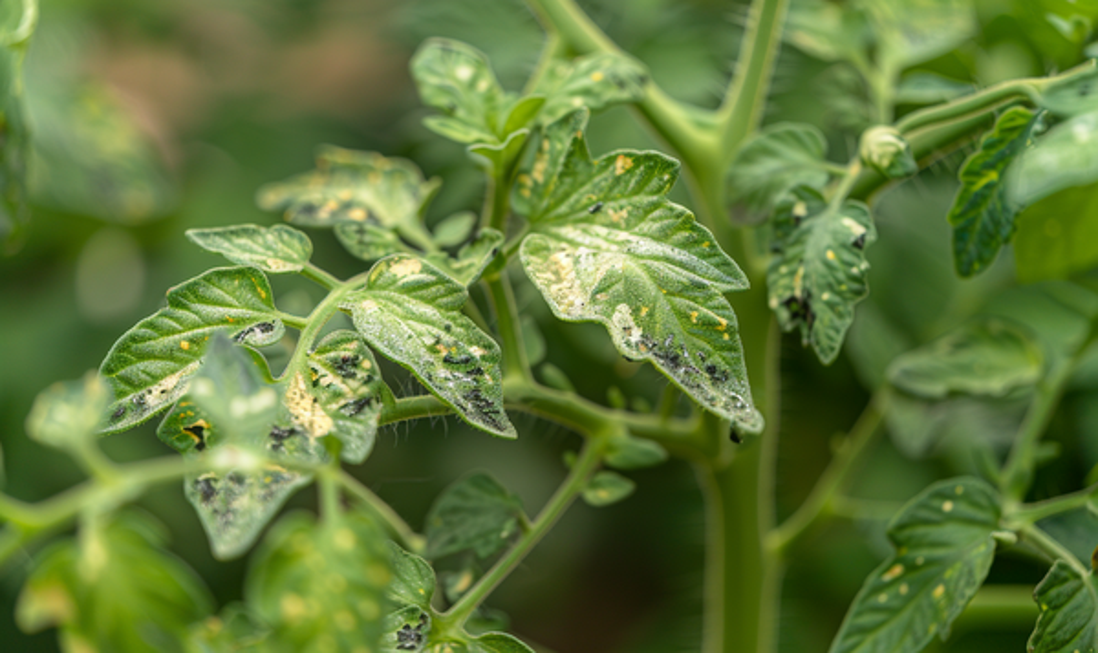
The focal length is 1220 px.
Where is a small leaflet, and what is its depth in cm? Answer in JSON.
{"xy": [185, 341], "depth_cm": 20.8}
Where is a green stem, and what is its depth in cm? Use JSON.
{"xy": [531, 535], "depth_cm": 24.1}
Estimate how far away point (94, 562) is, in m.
0.171
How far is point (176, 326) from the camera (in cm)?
20.9
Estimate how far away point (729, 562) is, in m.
0.296
